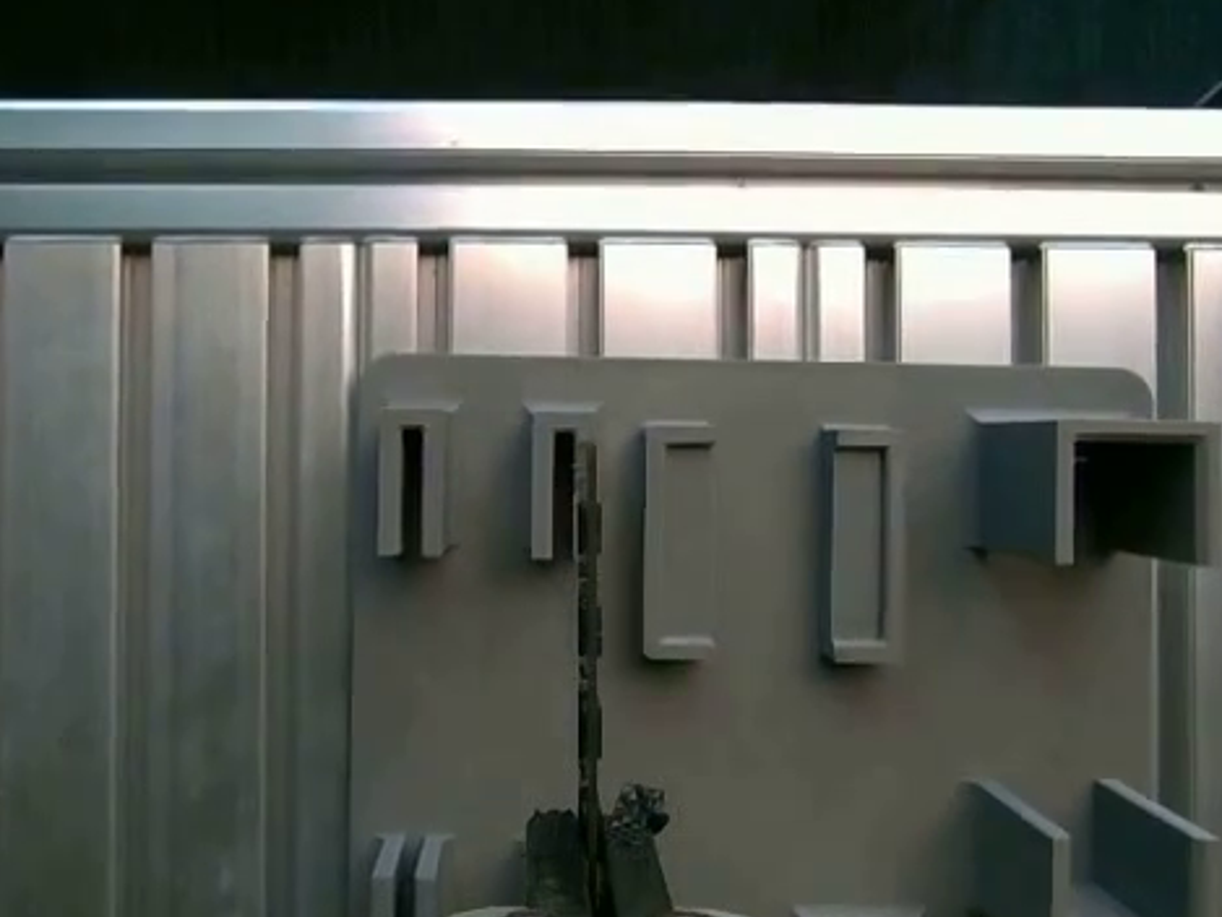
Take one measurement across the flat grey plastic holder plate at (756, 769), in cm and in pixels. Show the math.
True size ~ 20.5 cm
Edge pixels: (356, 662), (1153, 678)
Apparent size = sqrt((1153 - 356)**2 + (678 - 662)**2) = 797 px
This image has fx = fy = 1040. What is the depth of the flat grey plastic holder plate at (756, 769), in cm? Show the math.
Depth = focal length * true size / apparent size = 1040 * 20.5 / 797 = 26.8 cm
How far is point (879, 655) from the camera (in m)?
0.252
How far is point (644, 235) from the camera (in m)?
0.271
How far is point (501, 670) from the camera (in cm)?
26.3
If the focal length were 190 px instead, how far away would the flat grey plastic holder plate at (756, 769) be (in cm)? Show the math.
Depth = focal length * true size / apparent size = 190 * 20.5 / 797 = 4.9 cm
